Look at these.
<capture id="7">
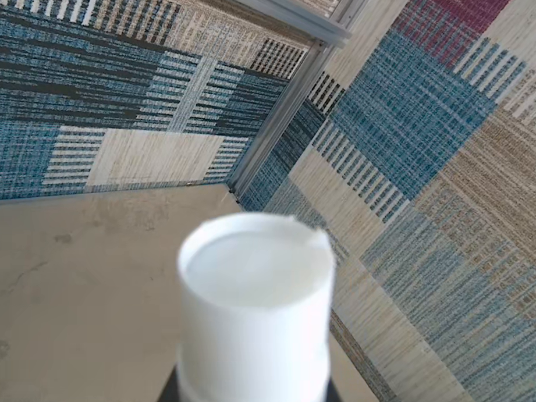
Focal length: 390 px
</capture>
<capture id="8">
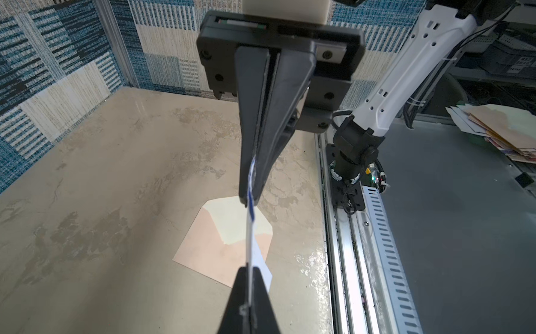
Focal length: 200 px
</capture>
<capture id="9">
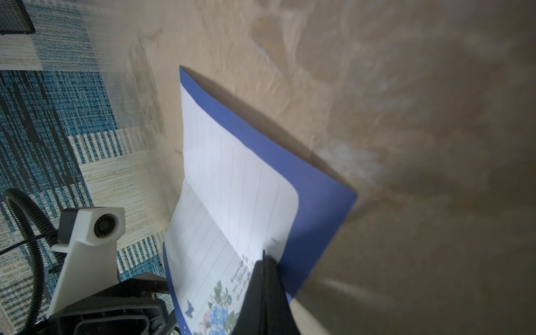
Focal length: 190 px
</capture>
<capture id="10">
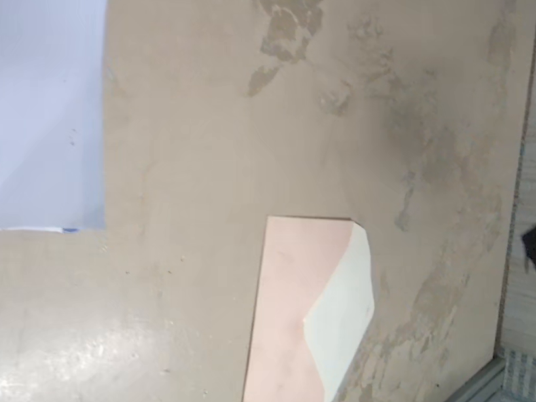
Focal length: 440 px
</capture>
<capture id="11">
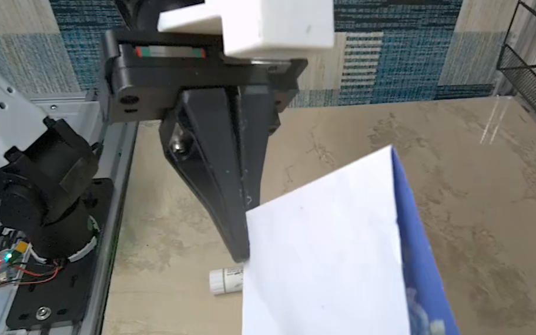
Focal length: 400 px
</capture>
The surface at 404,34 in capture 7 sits 0.651 m from the camera.
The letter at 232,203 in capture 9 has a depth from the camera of 0.110 m.
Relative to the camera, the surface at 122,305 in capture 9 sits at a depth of 0.138 m.
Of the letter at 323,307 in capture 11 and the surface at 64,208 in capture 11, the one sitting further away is the surface at 64,208 in capture 11.
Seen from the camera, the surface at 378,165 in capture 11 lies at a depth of 0.115 m.
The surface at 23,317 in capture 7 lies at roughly 0.441 m from the camera.
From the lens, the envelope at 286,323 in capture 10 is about 0.361 m away.
